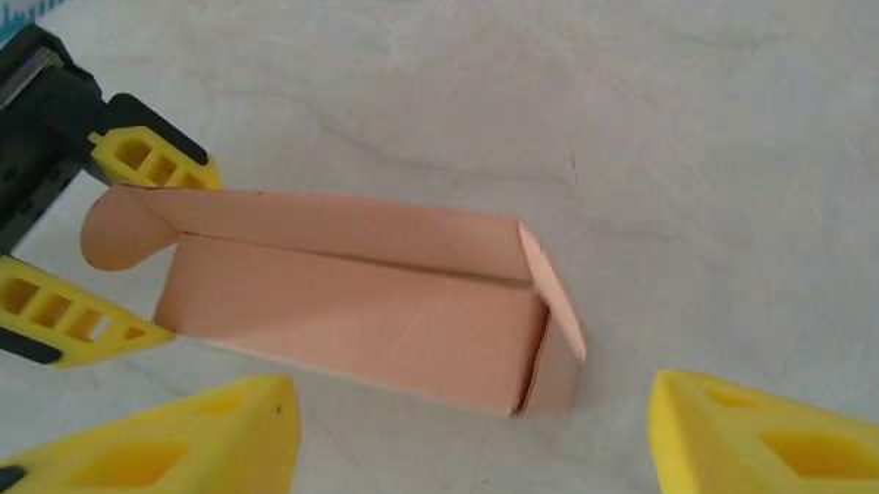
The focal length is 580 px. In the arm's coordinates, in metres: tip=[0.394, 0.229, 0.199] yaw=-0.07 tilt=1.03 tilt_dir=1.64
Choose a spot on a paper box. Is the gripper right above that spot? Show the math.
Paper box: at (418, 301)
Going straight down, the gripper lands at: (567, 491)
Offset right in the picture ~ -0.036 m
Offset up in the picture ~ 0.050 m
Picture right, in the arm's axes = (cos(yaw), sin(yaw)) = (cos(-0.07), sin(-0.07)) = (0.998, -0.070)
Picture up, in the arm's axes = (-sin(yaw), cos(yaw)) = (0.070, 0.998)
Move = offset right * picture right + offset up * picture up = -0.036 * (0.998, -0.070) + 0.050 * (0.070, 0.998) = (-0.032, 0.052) m
Goal = tip + move = (0.394, 0.229) + (-0.032, 0.052) = (0.362, 0.281) m
Length of the move = sqrt((-0.032)**2 + 0.052**2) = 0.061 m
Lined up (within 0.02 m)? 0.061 >= 0.02, so no
